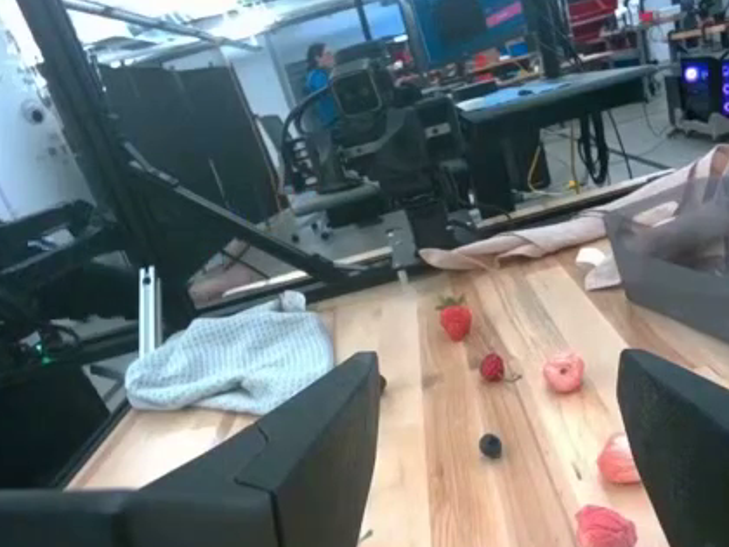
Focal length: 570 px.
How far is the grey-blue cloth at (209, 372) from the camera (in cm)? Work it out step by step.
Physical span: about 20.5 cm
Endpoints: (130, 397), (327, 336)
Apparent span = sqrt((327 - 130)^2 + (397 - 336)^2) = 206 px
Depth = focal length * physical span / apparent span = 570 * 20.5 / 206 = 56.7 cm
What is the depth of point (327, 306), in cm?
73.7
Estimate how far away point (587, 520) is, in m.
0.281
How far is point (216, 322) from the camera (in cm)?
67.2
